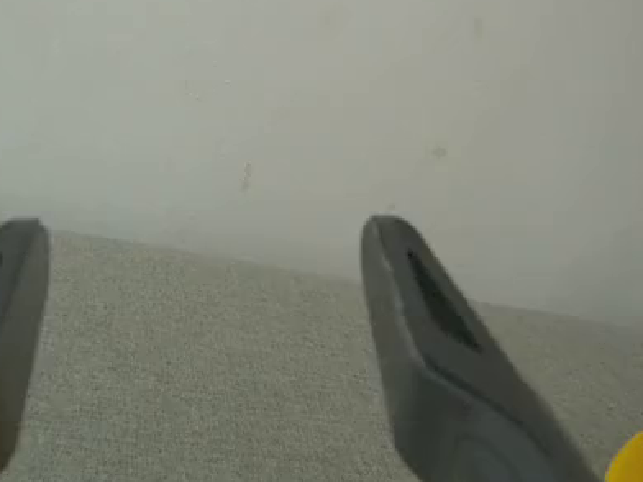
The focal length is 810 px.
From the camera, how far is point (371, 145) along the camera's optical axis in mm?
544

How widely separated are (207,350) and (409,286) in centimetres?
26.1

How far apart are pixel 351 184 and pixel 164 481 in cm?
31.7

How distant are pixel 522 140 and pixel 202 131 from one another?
215 millimetres

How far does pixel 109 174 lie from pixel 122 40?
0.308 feet

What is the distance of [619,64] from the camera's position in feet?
1.77

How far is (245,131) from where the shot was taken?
0.53 metres

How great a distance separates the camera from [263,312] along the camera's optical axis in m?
0.39

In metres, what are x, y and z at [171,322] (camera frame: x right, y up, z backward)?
(-0.066, -0.035, -0.356)

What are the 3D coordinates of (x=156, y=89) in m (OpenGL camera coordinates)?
(-0.104, 0.095, -0.499)

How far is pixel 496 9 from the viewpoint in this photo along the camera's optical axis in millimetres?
507

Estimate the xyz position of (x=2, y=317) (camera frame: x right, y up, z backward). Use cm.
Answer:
(-3.4, -0.8, -8.4)

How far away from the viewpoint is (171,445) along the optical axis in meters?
0.29

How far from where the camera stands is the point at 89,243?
1.317 feet

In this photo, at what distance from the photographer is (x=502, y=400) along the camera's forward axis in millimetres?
80

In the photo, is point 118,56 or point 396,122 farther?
point 396,122

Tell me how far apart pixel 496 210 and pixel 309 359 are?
26.8 centimetres

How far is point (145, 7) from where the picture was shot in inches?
18.51

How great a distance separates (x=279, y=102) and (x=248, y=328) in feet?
0.64
